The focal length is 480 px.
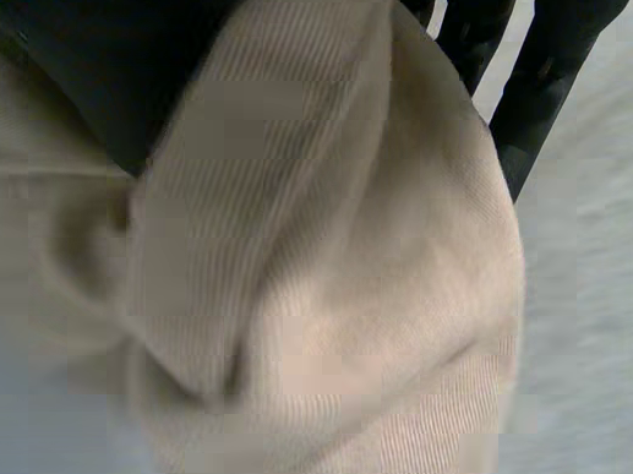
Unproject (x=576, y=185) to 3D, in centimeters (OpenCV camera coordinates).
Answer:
(30.1, -6.0, 54.3)

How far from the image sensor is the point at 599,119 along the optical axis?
21.64 inches

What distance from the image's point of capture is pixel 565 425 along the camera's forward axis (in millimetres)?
492

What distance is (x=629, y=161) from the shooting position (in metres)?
0.527

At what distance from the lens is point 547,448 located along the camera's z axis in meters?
0.493

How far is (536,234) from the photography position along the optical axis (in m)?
0.546

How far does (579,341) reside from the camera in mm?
505

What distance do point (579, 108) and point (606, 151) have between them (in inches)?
2.49

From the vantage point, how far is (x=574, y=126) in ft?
1.830

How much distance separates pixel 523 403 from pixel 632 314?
0.148 meters

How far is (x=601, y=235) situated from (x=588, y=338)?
0.114m

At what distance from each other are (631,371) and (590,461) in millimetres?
98

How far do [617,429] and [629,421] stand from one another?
14mm

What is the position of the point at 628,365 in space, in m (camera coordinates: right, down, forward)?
(0.320, 0.132, 0.483)

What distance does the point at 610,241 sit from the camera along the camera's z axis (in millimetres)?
515

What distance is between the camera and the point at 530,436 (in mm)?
501

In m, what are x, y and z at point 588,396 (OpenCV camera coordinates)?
(0.280, 0.164, 0.490)

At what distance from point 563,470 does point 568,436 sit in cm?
3.3
